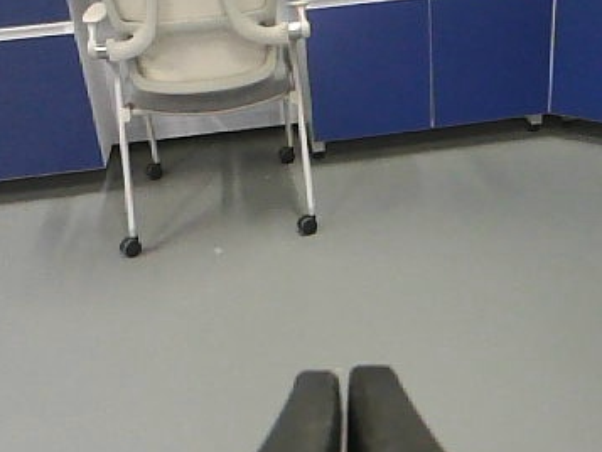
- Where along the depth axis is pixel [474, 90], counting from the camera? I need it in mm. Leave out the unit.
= 2568
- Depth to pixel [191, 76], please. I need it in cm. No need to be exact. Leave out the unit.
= 206
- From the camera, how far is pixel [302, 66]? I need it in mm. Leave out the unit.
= 2532
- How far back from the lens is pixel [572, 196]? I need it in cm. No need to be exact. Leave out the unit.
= 226
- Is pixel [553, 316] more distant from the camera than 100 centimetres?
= yes
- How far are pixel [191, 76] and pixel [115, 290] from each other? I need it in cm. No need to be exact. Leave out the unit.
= 56
